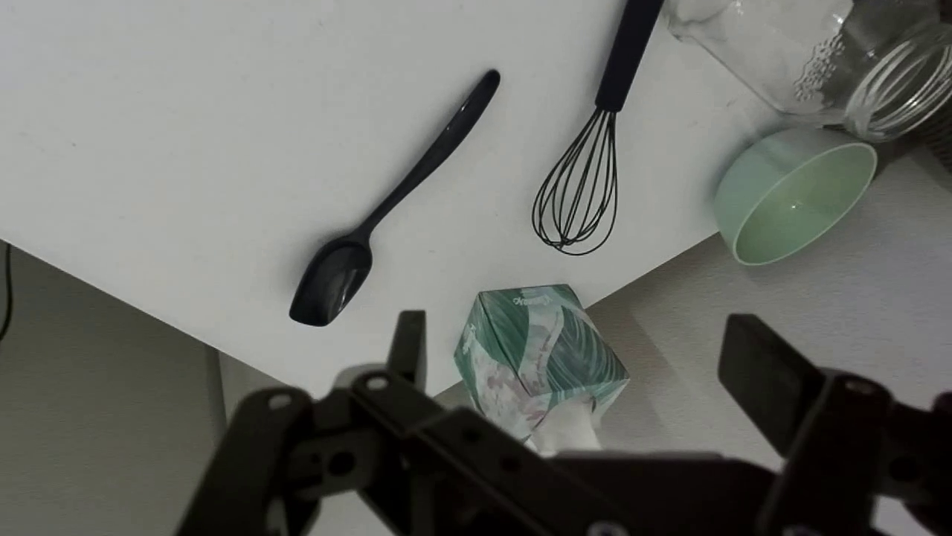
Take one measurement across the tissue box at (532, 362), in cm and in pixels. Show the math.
Physical size ~ 13.8 cm
Opposite edges: (485, 292), (561, 404)
Size in pixels = sqrt((561 - 485)**2 + (404 - 292)**2) = 135 px
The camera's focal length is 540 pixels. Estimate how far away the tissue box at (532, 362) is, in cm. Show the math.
Distance from the camera = focal length * physical size / size in pixels = 540 * 13.8 / 135 = 55.2 cm
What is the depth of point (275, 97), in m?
0.339
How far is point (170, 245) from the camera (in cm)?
38.7
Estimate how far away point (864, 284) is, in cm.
74.7
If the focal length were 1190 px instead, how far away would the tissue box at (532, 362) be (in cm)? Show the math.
Distance from the camera = focal length * physical size / size in pixels = 1190 * 13.8 / 135 = 121.6 cm
